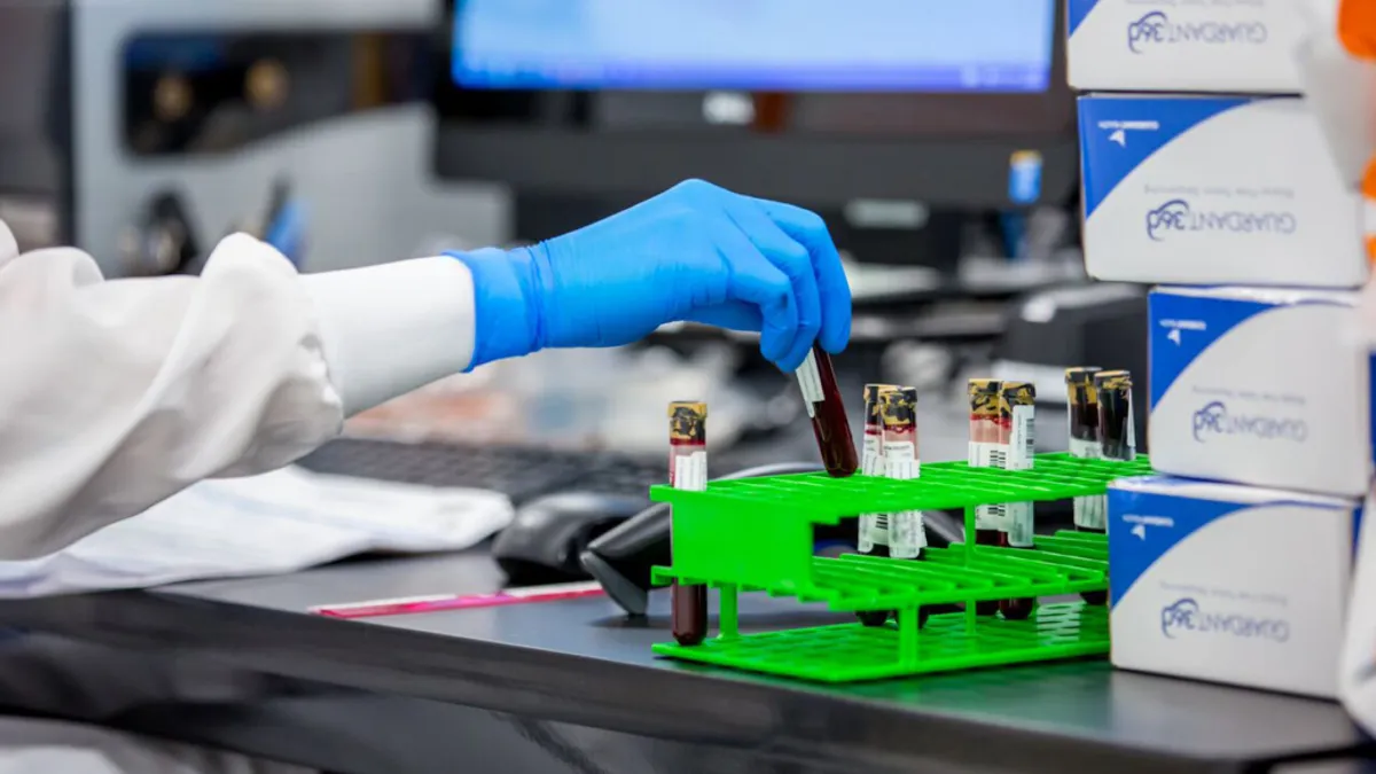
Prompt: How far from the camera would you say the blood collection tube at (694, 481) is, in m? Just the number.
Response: 1.37

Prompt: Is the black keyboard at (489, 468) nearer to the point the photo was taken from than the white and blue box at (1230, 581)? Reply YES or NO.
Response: NO

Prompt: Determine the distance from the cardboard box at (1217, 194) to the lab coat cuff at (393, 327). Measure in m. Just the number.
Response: 0.43

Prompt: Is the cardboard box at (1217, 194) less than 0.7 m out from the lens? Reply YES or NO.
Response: NO

